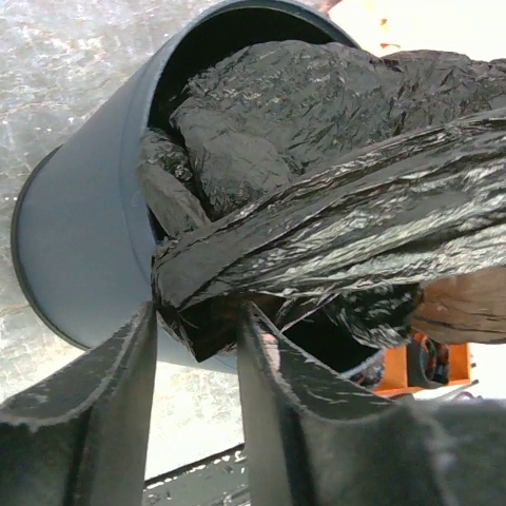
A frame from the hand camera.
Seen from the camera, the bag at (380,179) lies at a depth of 5 inches.
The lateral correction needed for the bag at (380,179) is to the right.
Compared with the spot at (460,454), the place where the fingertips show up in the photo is higher.
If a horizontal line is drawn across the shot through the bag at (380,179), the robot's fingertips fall below it.
